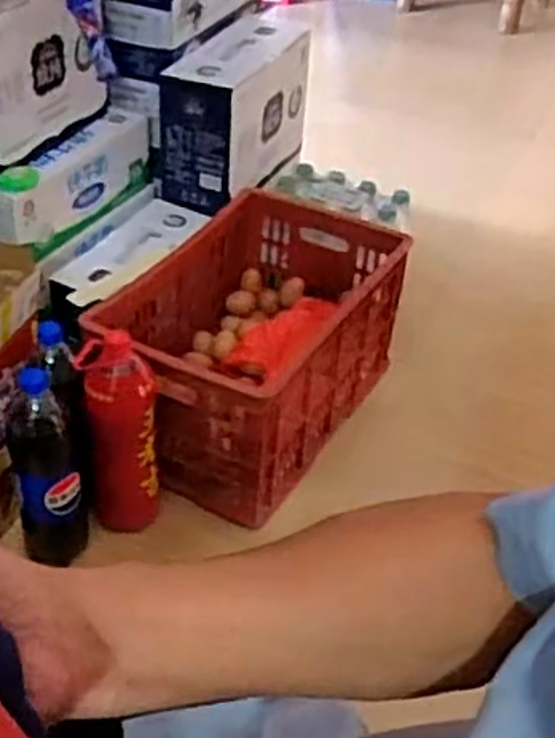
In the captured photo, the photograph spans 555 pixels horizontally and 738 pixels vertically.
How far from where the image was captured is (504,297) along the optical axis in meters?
1.62

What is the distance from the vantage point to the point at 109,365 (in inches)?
42.70

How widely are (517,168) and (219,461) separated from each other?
1.07 m

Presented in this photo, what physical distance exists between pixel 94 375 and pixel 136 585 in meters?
0.73

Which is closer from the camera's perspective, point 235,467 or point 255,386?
point 235,467

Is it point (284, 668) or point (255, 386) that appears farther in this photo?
point (255, 386)

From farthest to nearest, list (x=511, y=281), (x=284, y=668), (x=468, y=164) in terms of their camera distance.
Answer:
1. (x=468, y=164)
2. (x=511, y=281)
3. (x=284, y=668)

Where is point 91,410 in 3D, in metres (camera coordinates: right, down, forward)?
(-0.234, 0.053, 1.109)

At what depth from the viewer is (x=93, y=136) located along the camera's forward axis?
139.6 cm

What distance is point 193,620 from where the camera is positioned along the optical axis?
376 millimetres

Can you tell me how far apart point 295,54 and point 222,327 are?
44.1 cm

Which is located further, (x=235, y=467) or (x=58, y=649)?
(x=235, y=467)

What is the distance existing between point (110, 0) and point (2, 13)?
8.40 inches

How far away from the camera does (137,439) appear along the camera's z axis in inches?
45.04

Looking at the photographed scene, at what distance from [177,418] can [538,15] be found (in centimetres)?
171.3

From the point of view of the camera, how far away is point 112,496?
120.1 centimetres

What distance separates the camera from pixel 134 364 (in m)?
1.11

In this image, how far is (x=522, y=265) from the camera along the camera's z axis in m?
1.71

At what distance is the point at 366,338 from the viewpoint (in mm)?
1395

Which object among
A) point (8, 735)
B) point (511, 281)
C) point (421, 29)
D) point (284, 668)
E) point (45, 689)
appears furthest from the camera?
point (421, 29)

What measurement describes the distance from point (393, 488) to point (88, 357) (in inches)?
19.46

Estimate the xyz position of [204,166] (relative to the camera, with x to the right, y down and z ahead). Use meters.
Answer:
(-0.117, -0.317, 1.436)

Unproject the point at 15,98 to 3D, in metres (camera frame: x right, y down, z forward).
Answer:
(-0.362, -0.370, 1.233)
